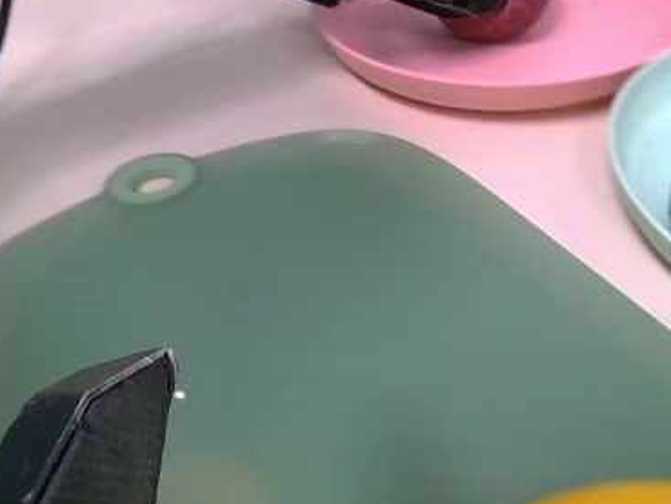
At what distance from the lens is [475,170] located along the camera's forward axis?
0.292 metres

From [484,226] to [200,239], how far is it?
4.06 inches

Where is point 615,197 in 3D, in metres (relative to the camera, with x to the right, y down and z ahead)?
(0.106, -0.020, 0.271)

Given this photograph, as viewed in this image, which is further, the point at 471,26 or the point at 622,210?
the point at 471,26

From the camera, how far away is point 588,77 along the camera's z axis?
0.301m

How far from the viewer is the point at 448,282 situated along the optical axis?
9.42 inches

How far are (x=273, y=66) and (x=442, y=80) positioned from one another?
98 mm

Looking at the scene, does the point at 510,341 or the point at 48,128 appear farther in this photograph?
the point at 48,128

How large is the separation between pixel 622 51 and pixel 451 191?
0.130 meters

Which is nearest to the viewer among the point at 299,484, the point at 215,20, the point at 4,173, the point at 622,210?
the point at 299,484

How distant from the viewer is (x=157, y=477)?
0.090m

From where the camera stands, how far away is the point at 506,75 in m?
0.339

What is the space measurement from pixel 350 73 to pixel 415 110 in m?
0.047

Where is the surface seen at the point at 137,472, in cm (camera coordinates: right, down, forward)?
(-2.3, 2.6, 8.2)

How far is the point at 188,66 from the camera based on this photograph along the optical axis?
38.0 centimetres

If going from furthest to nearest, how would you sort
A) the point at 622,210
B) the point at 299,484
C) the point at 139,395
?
the point at 622,210
the point at 299,484
the point at 139,395

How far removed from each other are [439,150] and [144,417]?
0.236 metres

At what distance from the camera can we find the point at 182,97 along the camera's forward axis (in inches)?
14.02

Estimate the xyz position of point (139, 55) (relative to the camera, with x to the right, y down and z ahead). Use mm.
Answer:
(-103, -103, 393)

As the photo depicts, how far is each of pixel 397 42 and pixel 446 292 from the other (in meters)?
0.178

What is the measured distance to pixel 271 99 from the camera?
1.141 ft

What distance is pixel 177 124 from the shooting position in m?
0.337

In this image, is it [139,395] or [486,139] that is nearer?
[139,395]
